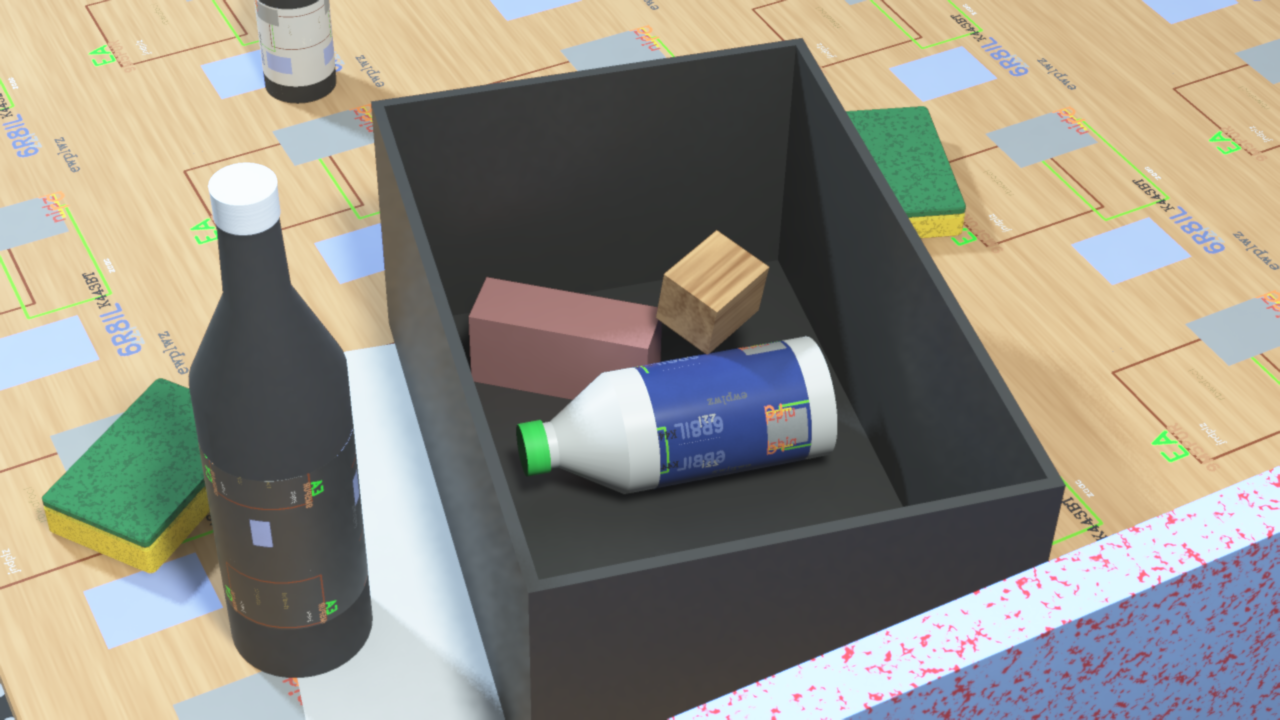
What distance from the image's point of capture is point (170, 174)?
143.4cm

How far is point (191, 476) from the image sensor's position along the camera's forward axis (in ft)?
3.908

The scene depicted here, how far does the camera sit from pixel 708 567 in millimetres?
971

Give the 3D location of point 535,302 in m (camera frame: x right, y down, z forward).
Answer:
(-0.062, -0.034, 1.264)

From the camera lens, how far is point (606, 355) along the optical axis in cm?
124.8

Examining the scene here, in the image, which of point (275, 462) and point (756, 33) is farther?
point (756, 33)

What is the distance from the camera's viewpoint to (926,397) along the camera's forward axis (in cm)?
115.0

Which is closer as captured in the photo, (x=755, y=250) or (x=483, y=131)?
(x=483, y=131)

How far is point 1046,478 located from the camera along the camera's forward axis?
100.8cm

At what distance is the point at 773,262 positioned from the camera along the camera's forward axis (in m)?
1.376

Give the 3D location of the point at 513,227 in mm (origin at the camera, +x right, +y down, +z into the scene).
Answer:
(-77, -81, 1297)

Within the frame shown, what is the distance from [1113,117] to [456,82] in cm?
46.5

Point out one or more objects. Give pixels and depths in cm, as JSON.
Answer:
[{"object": "block", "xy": [711, 292], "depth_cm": 119.6}]

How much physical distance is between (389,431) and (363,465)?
0.031m

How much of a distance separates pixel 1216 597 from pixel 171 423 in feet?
2.480

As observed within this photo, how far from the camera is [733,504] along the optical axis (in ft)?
3.998

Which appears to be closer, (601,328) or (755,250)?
(601,328)

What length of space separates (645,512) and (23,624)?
0.346 meters
